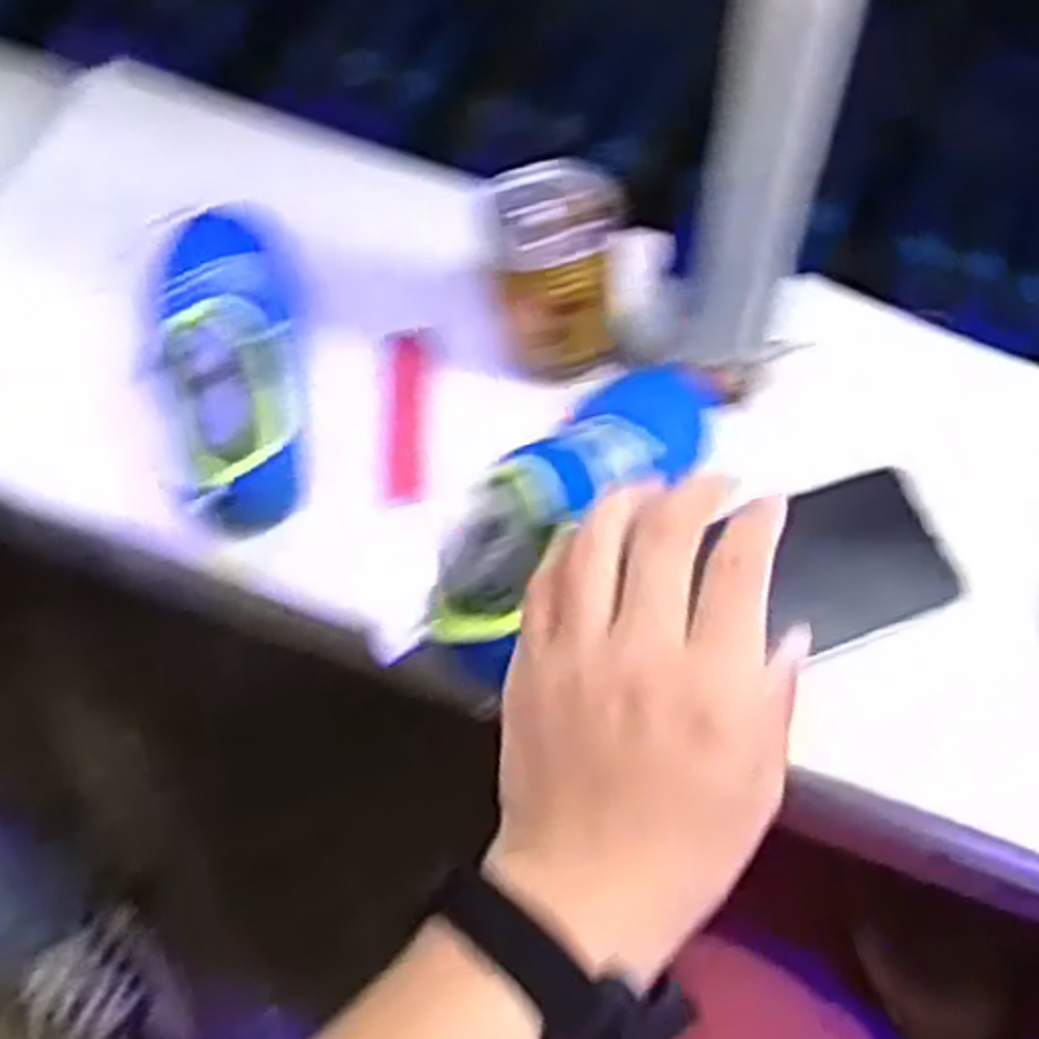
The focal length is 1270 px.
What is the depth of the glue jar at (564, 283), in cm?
61.1
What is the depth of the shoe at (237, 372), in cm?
57.7
